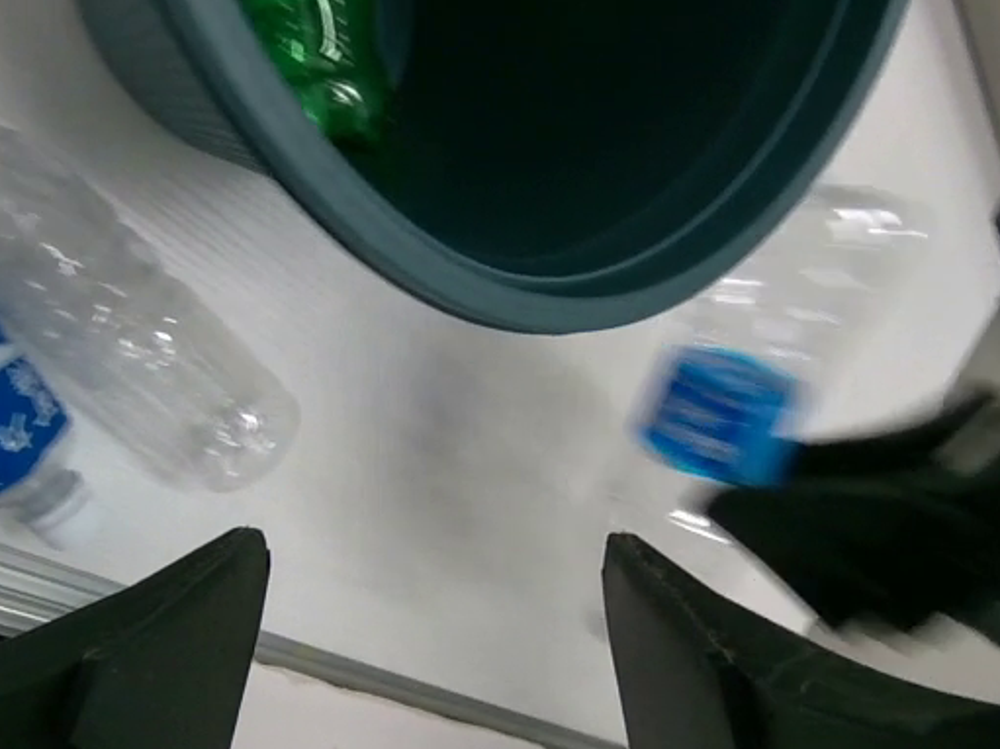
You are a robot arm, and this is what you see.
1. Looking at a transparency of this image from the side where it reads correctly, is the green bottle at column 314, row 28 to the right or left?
Left
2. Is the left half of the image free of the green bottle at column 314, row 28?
No
